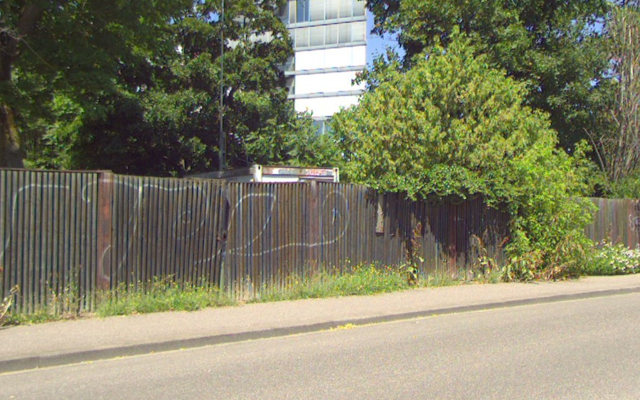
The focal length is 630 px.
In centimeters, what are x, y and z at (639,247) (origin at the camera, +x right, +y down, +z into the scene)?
(885, 127, 1783)

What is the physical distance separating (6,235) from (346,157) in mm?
13913

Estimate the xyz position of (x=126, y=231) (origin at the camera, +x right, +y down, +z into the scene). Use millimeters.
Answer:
(-3003, 469, 9752)

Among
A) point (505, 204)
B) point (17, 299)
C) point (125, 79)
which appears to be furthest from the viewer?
point (125, 79)

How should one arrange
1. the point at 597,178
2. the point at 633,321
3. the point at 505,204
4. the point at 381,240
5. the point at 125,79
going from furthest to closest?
the point at 125,79
the point at 597,178
the point at 505,204
the point at 381,240
the point at 633,321

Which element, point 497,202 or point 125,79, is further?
point 125,79

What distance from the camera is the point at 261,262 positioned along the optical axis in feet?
36.9

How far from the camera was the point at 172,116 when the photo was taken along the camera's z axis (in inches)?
1078

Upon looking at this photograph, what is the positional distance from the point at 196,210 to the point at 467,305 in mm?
4765

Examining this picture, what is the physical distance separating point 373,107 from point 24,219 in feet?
38.8

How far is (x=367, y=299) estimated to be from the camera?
1062 centimetres

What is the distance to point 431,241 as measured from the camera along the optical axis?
14123mm

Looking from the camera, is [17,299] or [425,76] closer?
[17,299]

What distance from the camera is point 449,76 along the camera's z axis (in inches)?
707

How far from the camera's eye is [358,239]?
12.8m

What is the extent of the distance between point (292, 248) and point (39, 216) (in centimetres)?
448

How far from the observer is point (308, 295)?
35.6 ft

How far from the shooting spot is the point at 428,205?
14056 mm

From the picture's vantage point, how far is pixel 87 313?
8976mm

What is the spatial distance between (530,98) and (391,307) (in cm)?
1475

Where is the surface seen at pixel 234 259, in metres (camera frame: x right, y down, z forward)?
(-1.48, 0.98, 10.90)

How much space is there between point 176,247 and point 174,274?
0.42 m

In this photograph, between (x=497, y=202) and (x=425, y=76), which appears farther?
(x=425, y=76)
